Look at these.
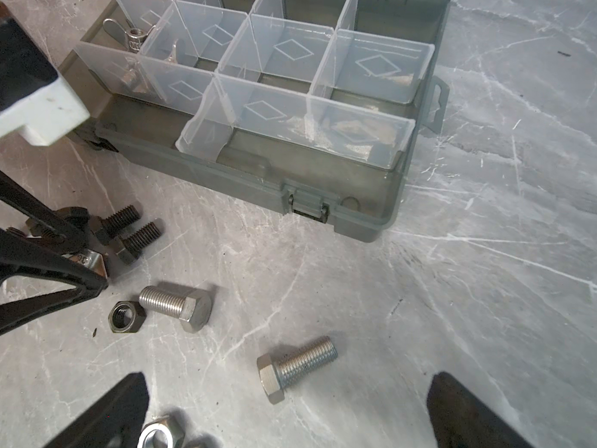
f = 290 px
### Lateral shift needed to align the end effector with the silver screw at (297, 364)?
Right 0.8 centimeters.

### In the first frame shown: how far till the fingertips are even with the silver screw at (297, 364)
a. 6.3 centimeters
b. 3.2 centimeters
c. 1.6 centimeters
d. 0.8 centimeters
a

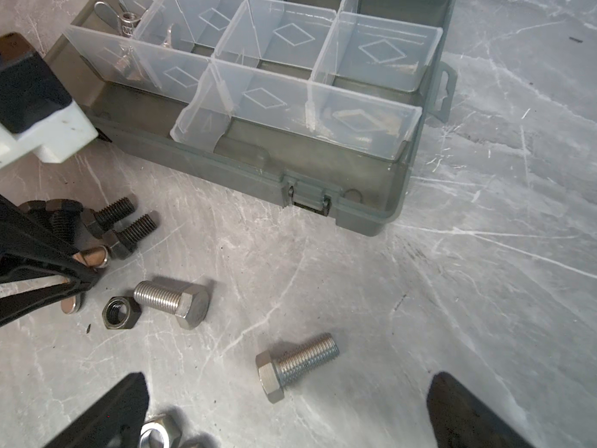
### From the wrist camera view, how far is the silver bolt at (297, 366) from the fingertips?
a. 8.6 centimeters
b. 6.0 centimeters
a

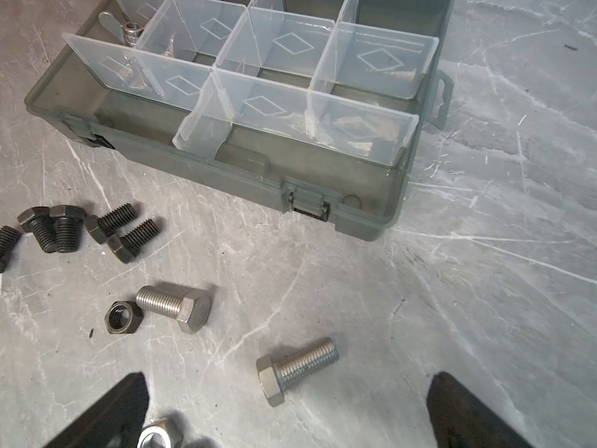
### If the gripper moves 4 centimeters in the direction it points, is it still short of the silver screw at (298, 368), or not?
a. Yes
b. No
a

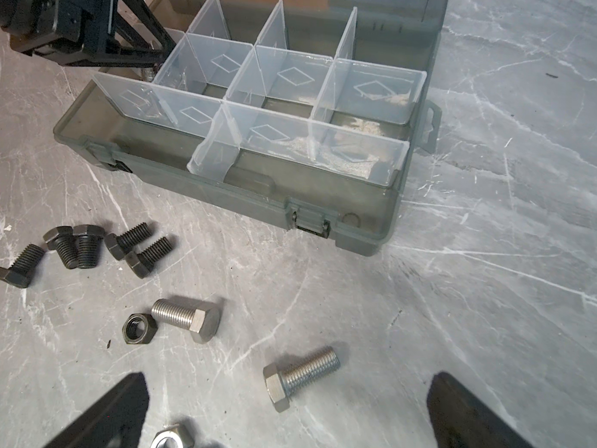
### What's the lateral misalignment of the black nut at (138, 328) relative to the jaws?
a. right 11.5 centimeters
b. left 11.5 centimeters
b

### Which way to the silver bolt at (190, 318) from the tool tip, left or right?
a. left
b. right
a

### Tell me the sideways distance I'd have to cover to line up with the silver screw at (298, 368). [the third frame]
Right 0.9 centimeters.

